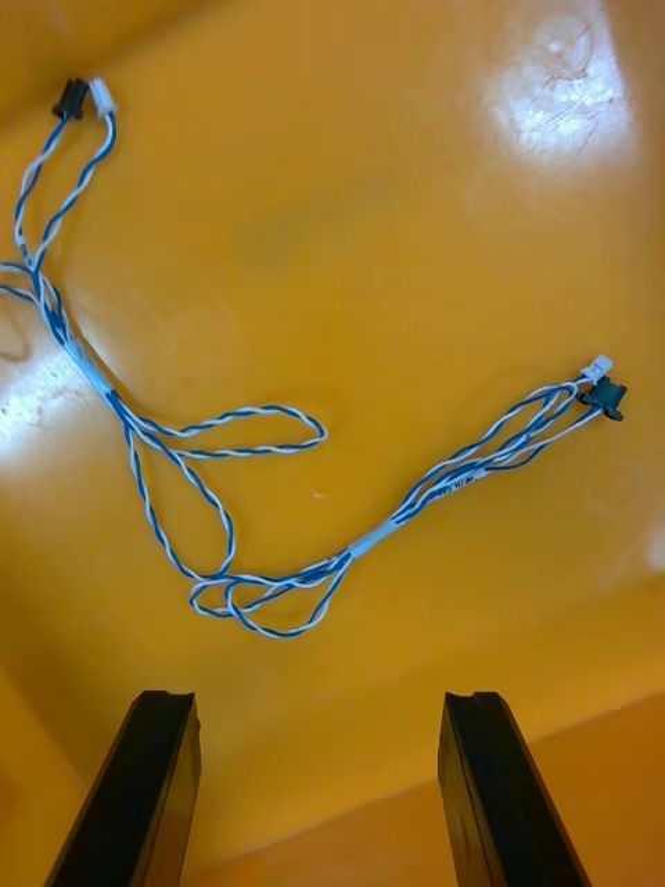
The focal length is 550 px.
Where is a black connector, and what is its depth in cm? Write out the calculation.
Location: (72, 100)
Edge pixels: (66, 114), (83, 81)
Size in the image = sqrt((83 - 66)**2 + (114 - 81)**2) = 37 px
Real size ~ 1.0 cm
Distance = focal length * real size / size in the image = 550 * 1.0 / 37 = 14.9 cm
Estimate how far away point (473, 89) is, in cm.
15.4
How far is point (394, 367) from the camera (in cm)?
17.3
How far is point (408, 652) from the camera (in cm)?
19.6
